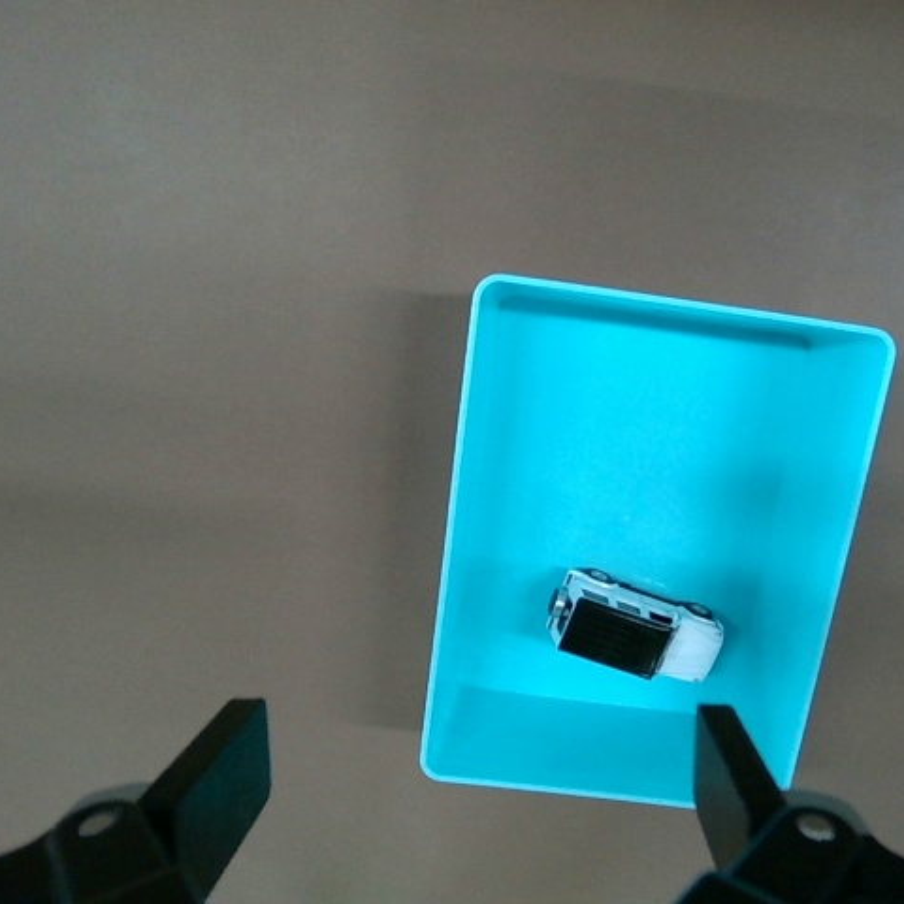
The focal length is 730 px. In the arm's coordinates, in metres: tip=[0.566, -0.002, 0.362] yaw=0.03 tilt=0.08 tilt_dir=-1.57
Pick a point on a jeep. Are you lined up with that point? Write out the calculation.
Jeep: at (635, 631)
Spot straight below the gripper: (516, 444)
Offset right in the picture ≈ 0.079 m
Offset up in the picture ≈ -0.120 m
Picture right, in the arm's axes = (cos(yaw), sin(yaw)) = (cos(0.03), sin(0.03)) = (1.000, 0.030)
Picture up, in the arm's axes = (-sin(yaw), cos(yaw)) = (-0.030, 1.000)
Move = offset right × picture right + offset up × picture up = 0.079 × (1.000, 0.030) + (-0.120) × (-0.030, 1.000) = (0.083, -0.118) m
New position = tip + move = (0.566, -0.002) + (0.083, -0.118) = (0.649, -0.120) m
Length of the move = √(0.083² + (-0.118)²) = 0.144 m
Lined up (within 0.02 m)? 0.144 ≥ 0.02, so no
